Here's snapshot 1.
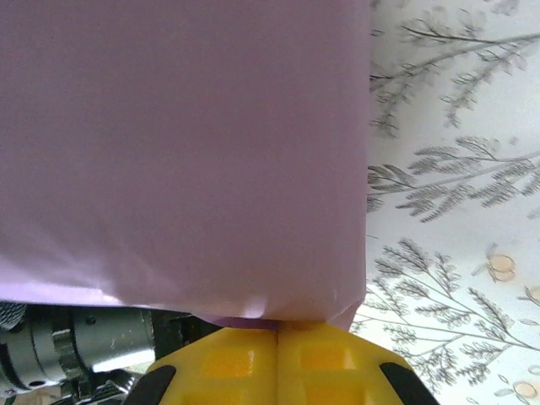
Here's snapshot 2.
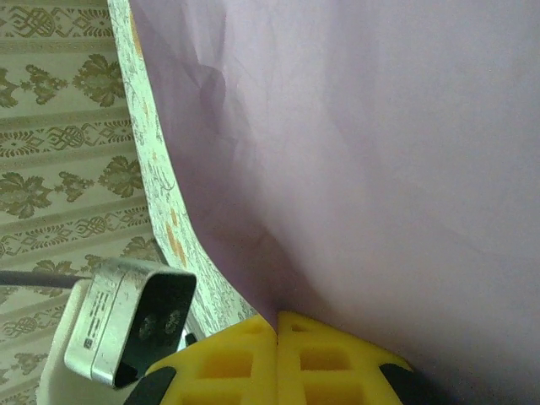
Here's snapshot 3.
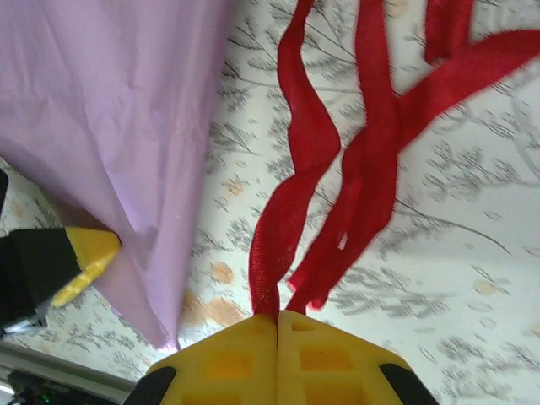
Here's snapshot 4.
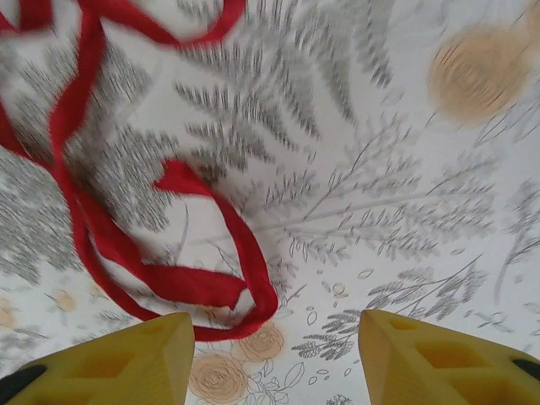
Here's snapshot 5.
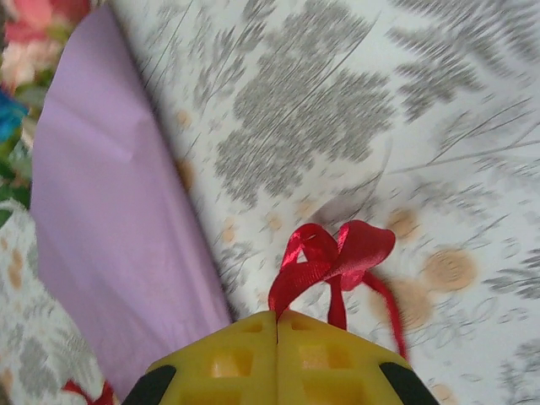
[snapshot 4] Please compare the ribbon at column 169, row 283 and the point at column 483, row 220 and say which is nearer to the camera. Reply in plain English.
The point at column 483, row 220, I think.
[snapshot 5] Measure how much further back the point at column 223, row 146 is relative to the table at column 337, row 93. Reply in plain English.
It's 5.2 centimeters farther away.
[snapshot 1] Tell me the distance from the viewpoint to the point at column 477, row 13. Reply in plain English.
Maybe 13.4 centimeters.
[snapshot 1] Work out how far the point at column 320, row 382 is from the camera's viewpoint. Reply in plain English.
I'd say 6.0 centimeters.
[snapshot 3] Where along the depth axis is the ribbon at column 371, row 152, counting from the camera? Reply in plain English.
That's 16.7 centimeters.
